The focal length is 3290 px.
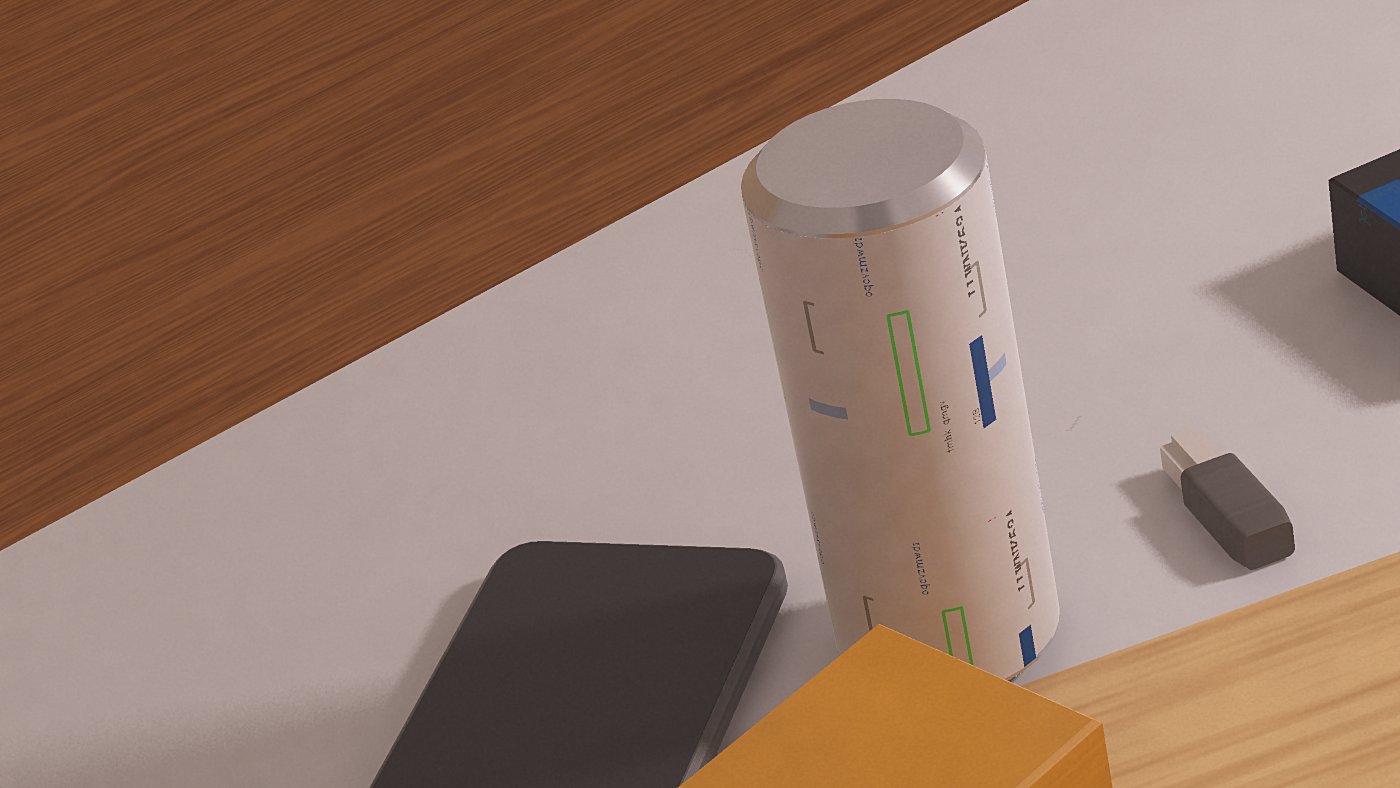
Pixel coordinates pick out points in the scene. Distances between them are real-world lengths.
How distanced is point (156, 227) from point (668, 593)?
2008 mm

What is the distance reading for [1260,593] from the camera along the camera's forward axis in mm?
770

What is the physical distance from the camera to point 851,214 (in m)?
0.684

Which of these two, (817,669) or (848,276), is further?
(817,669)

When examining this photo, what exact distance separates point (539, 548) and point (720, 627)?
0.063 metres

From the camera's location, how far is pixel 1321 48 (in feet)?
3.205

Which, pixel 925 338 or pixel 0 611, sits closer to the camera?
pixel 925 338

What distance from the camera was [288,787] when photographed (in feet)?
2.555

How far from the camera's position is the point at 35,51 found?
121.09 inches

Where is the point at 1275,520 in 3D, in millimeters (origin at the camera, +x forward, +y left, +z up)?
(774, -135, -30)

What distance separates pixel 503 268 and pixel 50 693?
5.785 feet

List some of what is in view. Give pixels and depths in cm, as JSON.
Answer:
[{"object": "can", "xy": [904, 380], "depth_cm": 70.3}]

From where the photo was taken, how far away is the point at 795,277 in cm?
69.6

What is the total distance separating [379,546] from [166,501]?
0.072 metres

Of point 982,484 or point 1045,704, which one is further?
point 982,484

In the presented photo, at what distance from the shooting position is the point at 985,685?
2.223ft

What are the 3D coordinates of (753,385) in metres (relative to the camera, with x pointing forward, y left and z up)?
(0.884, -0.014, 0.002)

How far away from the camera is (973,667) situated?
683 mm
